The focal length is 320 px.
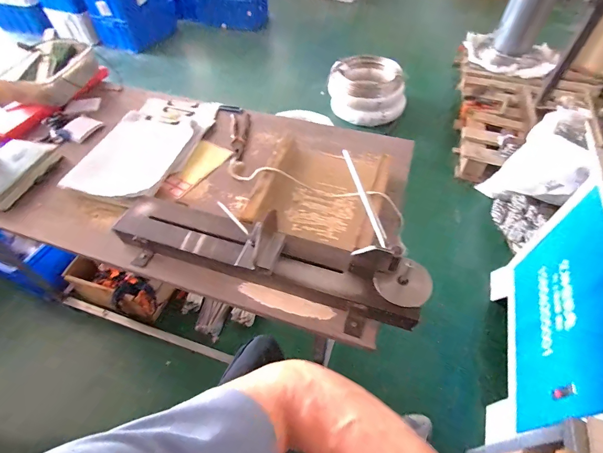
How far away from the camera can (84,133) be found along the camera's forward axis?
85.9 cm

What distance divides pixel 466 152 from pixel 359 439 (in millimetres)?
1640

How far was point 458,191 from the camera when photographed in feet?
5.46

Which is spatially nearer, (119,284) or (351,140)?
(351,140)

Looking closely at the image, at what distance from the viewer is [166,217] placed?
2.163 ft

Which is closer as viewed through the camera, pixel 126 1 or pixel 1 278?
pixel 1 278

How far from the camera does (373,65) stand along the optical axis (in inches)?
72.84

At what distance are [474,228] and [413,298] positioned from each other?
1238 mm

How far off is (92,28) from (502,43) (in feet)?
8.37

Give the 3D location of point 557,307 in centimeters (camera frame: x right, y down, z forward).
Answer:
(70.3, 22.2, 88.9)

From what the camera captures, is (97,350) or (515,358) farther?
(97,350)

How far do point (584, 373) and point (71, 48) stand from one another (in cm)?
159.6

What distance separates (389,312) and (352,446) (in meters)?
0.31

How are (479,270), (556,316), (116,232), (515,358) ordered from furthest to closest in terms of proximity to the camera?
(479,270) → (515,358) → (556,316) → (116,232)

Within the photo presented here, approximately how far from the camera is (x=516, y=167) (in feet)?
4.61

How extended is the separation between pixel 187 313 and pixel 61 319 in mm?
472

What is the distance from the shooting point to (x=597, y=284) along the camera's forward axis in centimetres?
77.9

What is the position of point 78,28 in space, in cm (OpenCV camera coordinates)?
(-141.4, -125.6, 205.6)

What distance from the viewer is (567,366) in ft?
2.56

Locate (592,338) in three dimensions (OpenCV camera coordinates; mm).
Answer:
(666, 256, 743)

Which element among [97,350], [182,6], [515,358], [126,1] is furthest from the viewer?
[182,6]

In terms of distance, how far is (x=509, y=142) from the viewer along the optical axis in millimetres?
1560

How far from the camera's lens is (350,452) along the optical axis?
0.26 meters
